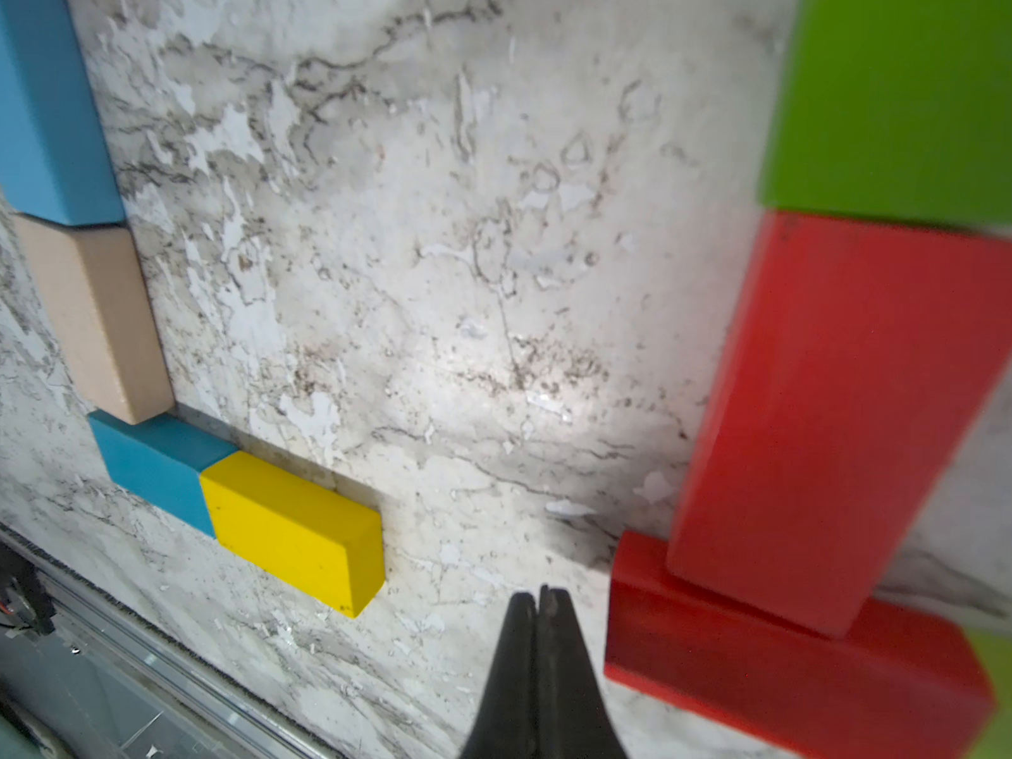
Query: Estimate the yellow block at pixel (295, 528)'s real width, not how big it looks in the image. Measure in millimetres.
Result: Measured across, the yellow block at pixel (295, 528) comes to 33mm.
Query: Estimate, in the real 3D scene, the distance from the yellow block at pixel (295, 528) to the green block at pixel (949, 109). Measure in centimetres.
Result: The direct distance between the yellow block at pixel (295, 528) and the green block at pixel (949, 109) works out to 15.4cm.
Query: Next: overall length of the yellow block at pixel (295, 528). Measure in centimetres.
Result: In real life, the yellow block at pixel (295, 528) is about 6.6cm long.
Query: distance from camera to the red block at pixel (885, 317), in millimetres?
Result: From where the picture was taken, the red block at pixel (885, 317) is about 53mm away.
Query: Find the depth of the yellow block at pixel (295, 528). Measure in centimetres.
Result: Along the camera's viewing axis, the yellow block at pixel (295, 528) is 12.5cm out.
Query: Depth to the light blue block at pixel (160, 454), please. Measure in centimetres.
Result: Along the camera's viewing axis, the light blue block at pixel (160, 454) is 14.2cm out.
